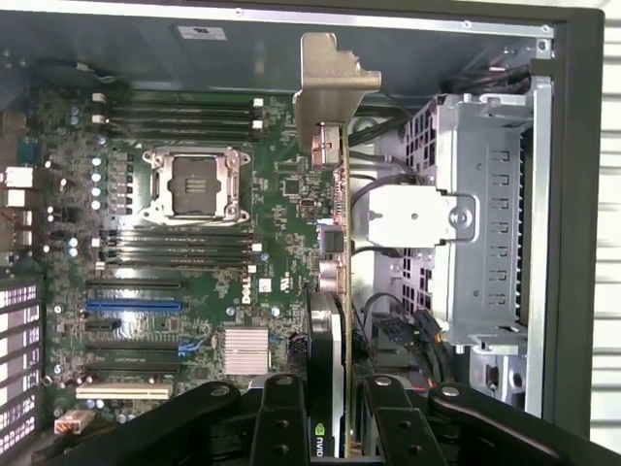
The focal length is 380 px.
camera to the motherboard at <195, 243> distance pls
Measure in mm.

367

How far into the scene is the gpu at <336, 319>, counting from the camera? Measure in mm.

134

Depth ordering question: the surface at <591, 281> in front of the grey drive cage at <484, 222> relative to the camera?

Yes

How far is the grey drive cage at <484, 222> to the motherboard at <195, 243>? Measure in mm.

257

